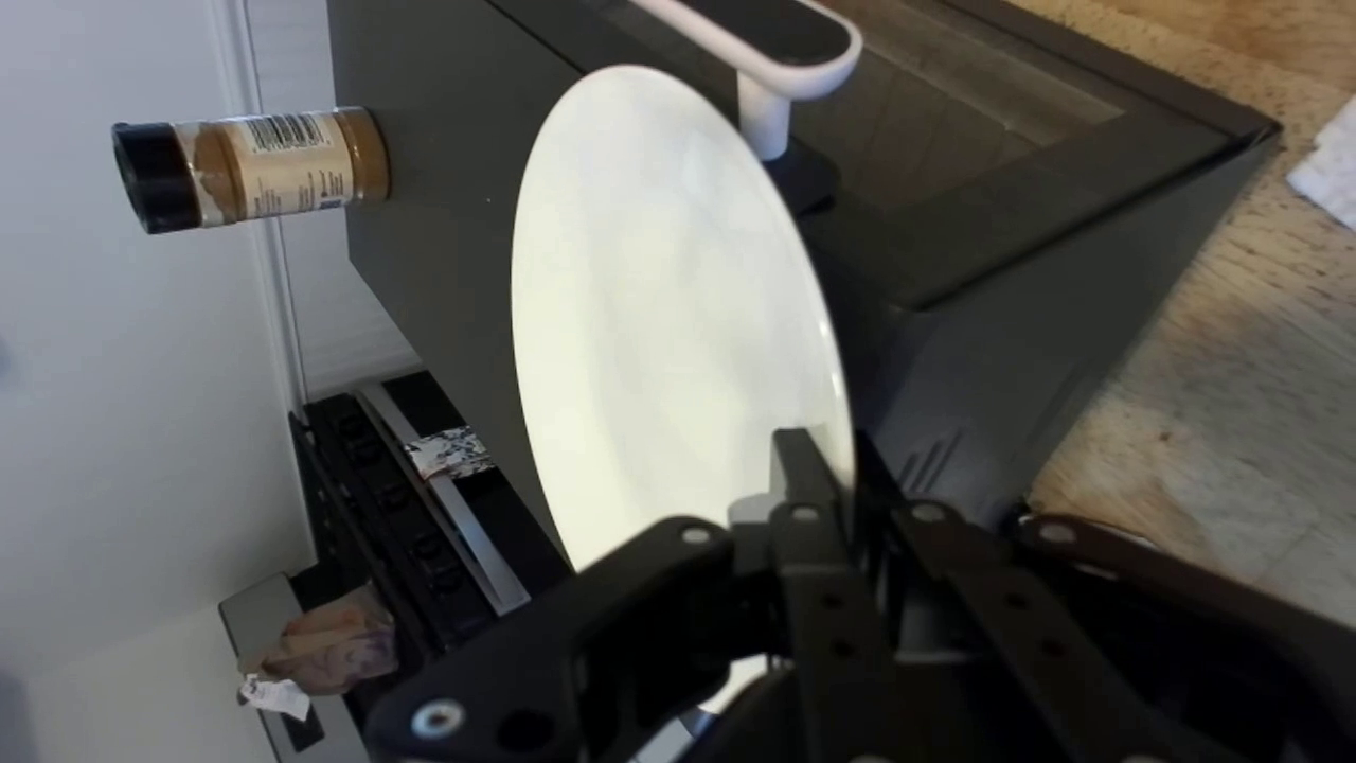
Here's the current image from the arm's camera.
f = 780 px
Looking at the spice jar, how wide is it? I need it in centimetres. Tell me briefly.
For the spice jar, the width is 4.4 centimetres.
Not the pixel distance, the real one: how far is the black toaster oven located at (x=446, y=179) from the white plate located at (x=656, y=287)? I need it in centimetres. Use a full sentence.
The black toaster oven and the white plate are 15.4 centimetres apart.
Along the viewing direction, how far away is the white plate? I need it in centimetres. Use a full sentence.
From the viewpoint of this photo, the white plate is 20.2 centimetres away.
